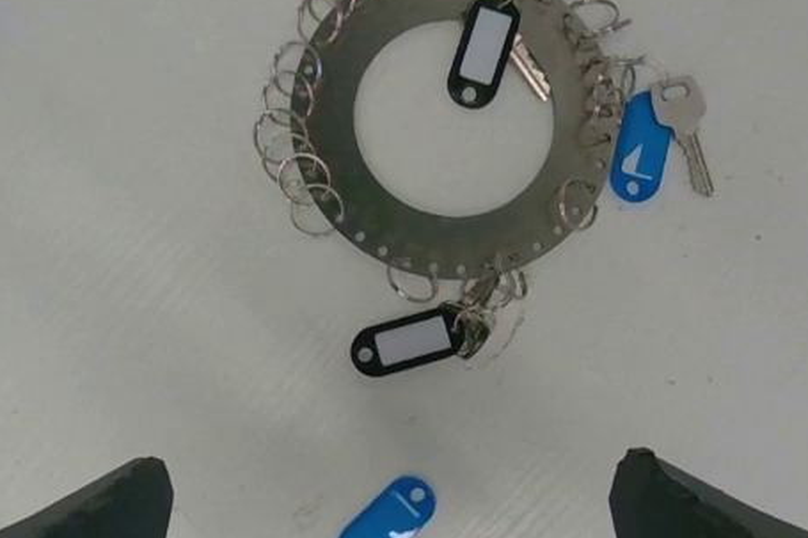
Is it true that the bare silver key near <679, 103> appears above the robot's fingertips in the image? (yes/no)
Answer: Yes.
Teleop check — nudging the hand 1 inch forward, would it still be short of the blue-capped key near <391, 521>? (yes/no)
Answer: Yes.
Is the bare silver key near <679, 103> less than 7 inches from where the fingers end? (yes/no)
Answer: No.
